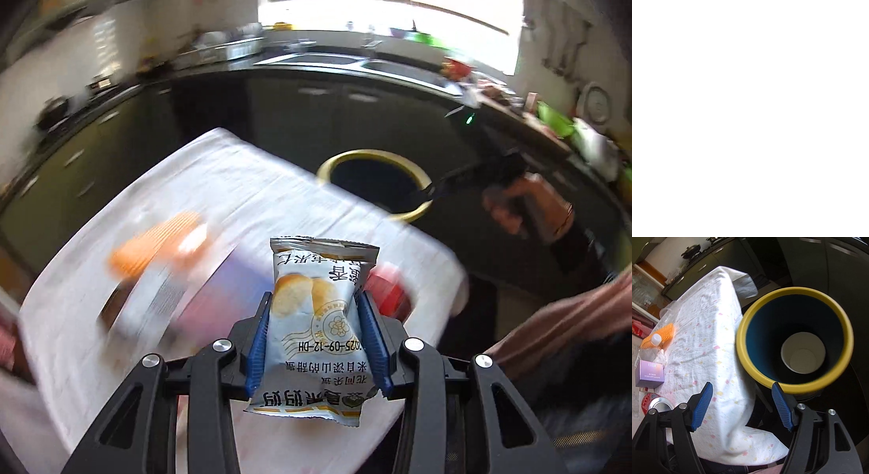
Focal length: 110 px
1. Say the depth of point [658, 382].
(A) 0.21 metres
(B) 0.46 metres
(A) 0.21 metres
2. Which one is closer to the lens, the bin located at [743, 350] or point [792, 306], in this image?
(A) point [792, 306]
(B) the bin located at [743, 350]
(B) the bin located at [743, 350]
3. Please compare the purple box located at [649, 372] and point [723, 279] and say which is nearer to the camera.
(A) point [723, 279]
(B) the purple box located at [649, 372]
(B) the purple box located at [649, 372]
